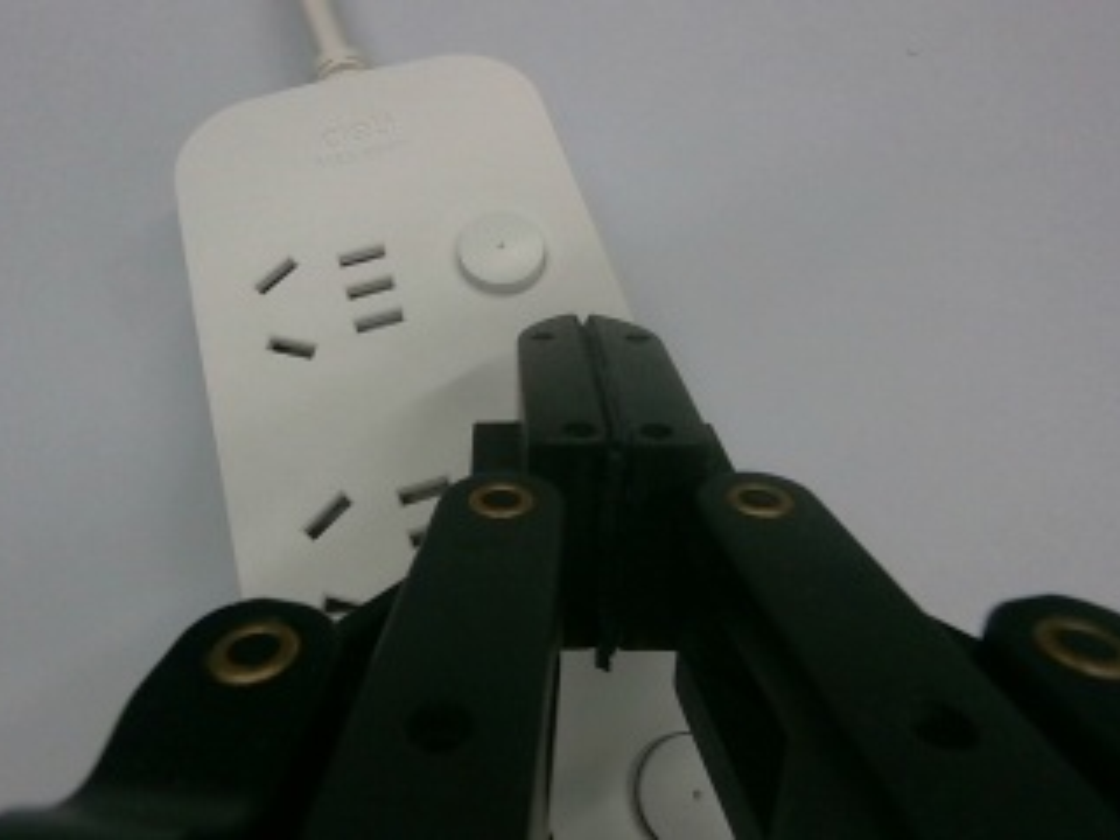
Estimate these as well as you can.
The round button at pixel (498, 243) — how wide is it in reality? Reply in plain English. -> The width across the round button at pixel (498, 243) works out to 1.4 cm.
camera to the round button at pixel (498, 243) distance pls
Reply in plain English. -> Relative to the camera, the round button at pixel (498, 243) sits at a depth of 12.3 cm.
